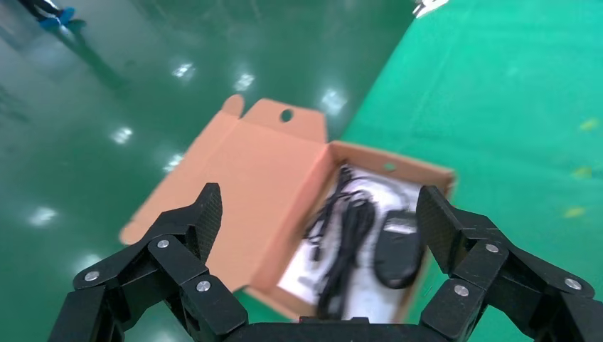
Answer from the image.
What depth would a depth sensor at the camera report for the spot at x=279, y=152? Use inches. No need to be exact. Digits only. 18
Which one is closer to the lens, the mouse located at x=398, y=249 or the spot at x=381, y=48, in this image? mouse located at x=398, y=249
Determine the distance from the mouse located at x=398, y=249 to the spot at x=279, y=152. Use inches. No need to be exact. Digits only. 9
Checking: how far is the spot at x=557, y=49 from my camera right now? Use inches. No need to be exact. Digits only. 18
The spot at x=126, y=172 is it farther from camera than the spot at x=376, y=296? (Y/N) Y
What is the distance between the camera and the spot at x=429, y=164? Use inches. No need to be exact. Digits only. 15
